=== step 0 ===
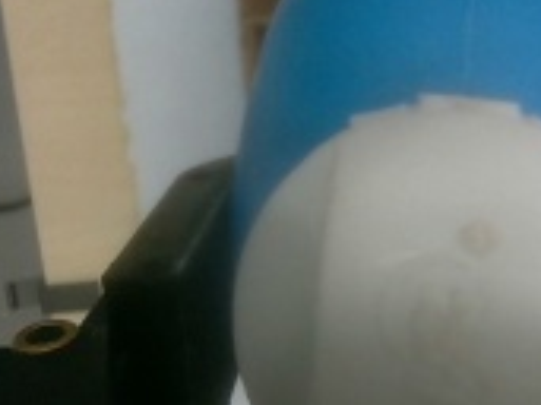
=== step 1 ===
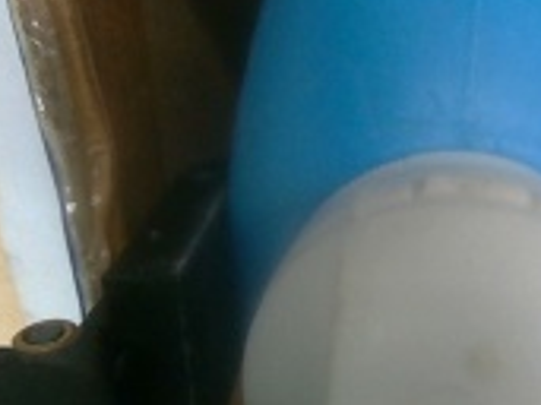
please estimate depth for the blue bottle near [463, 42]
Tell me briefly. It's about 0.071 m away.
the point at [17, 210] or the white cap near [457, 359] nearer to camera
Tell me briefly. The white cap near [457, 359] is closer to the camera.
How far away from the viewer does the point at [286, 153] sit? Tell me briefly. The camera is 0.079 m from the point at [286, 153].
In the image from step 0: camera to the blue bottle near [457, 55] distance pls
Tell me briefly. Close to 0.070 m.
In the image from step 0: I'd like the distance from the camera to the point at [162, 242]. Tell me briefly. 0.080 m from the camera.
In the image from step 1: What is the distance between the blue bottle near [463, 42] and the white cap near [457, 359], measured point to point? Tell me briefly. About 0.034 m, straight-line.
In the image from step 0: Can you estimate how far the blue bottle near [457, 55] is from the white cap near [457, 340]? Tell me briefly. Close to 0.030 m.
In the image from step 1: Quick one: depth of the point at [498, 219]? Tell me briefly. I'd say 0.061 m.
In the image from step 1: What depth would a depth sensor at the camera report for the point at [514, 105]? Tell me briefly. Its depth is about 0.070 m.
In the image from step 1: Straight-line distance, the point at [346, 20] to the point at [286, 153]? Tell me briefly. Looks like 0.016 m.
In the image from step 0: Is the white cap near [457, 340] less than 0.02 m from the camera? no
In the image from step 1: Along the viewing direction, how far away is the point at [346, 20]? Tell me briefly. Roughly 0.076 m from the viewpoint.
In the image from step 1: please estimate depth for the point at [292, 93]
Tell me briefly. It's roughly 0.079 m from the lens.
